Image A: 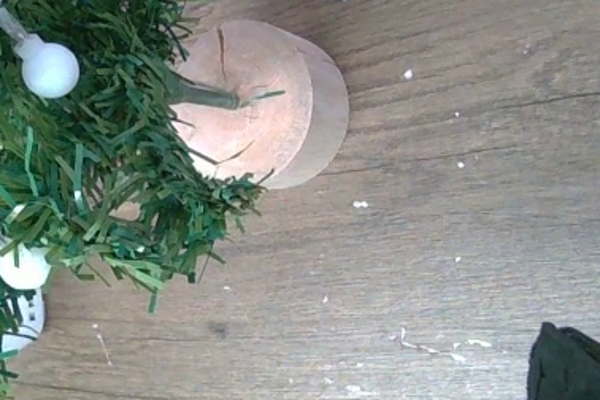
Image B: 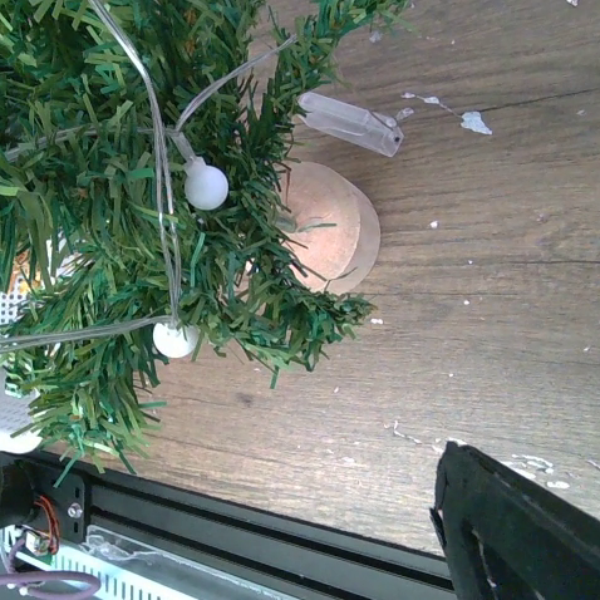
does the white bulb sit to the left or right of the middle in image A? left
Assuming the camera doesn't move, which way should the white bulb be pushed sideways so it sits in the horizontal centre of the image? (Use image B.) right
